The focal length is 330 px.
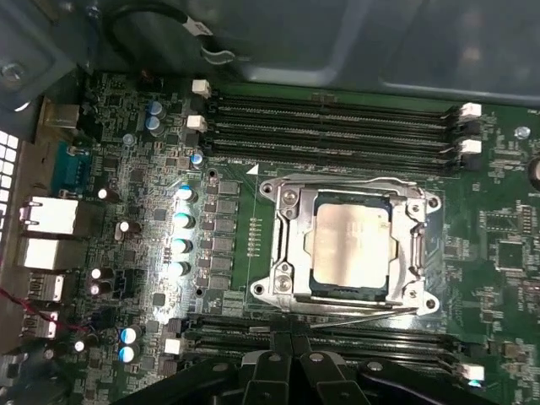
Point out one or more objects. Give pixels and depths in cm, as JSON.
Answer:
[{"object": "cpu", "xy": [350, 243], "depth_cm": 18.1}, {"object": "green motherboard", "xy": [498, 211], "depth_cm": 19.3}]

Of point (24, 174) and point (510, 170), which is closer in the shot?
point (24, 174)

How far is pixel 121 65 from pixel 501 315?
0.856ft

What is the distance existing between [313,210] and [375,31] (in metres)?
0.092

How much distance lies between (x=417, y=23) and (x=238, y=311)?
0.541 feet

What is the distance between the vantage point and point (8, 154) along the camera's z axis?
0.494 feet

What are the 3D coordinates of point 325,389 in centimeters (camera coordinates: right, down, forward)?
(1.5, 5.1, 9.2)

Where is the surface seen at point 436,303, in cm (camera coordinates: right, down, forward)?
(9.3, 5.4, 18.4)

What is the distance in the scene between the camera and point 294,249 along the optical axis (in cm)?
18.3

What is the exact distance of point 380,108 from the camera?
0.646 feet

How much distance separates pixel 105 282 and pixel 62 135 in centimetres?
8.4

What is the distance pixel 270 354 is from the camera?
114 mm

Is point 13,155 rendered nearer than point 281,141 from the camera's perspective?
Yes

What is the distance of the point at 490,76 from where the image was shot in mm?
177

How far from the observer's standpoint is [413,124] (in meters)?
0.196

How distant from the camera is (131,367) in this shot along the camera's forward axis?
17.9 centimetres

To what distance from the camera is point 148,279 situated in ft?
0.610

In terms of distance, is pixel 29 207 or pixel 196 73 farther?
pixel 196 73
